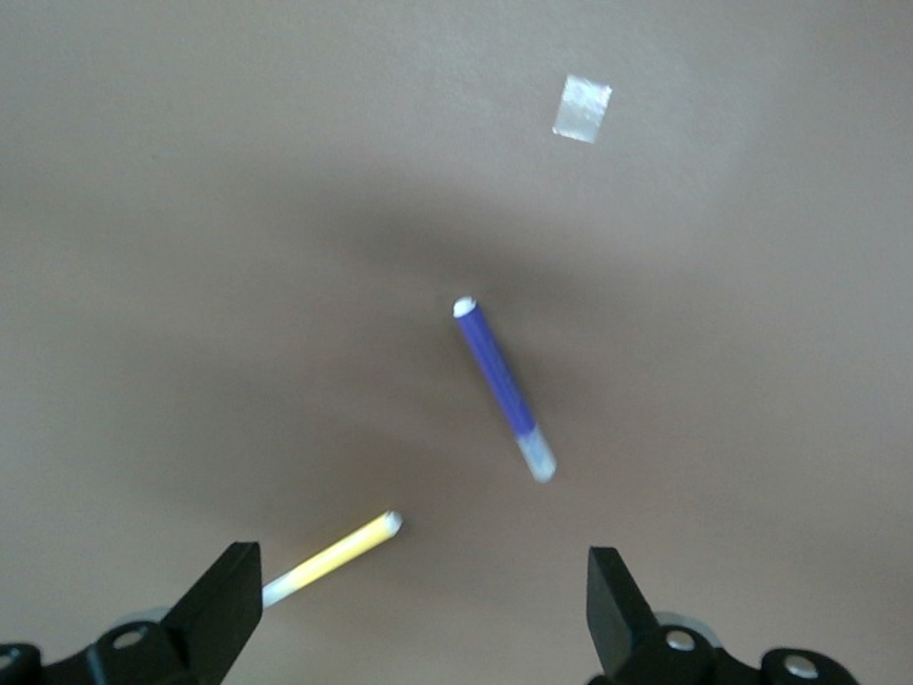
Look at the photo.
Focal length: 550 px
Q1. Could you work out how far sideways the hand needs to shift to line up with the purple pen at (502, 387)?
A1. right by 3.7 cm

Q2. The yellow pen at (331, 558) on the left side of the tool?
A2. yes

Q3. How far is the yellow pen at (331, 558) beyond where the jaws currently end, along the gripper axis?
A3. roughly 23.3 cm

Q4. Determine if the end effector, advanced 47 cm along its pointing direction, would still be short of the purple pen at (502, 387).
A4. no

Q5. Looking through the wrist camera, do I go up or down to face the purple pen at (502, 387) head-on?
A5. up

